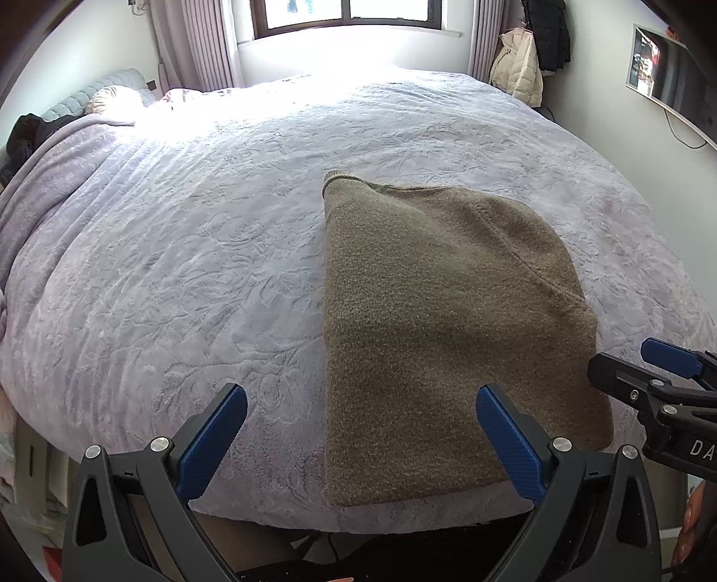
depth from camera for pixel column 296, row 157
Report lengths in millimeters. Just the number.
422
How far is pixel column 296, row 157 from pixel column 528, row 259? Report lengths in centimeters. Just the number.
40.4
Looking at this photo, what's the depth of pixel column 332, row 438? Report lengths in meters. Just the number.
0.133
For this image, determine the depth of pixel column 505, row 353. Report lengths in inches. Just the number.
5.9
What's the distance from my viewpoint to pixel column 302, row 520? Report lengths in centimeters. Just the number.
16.3
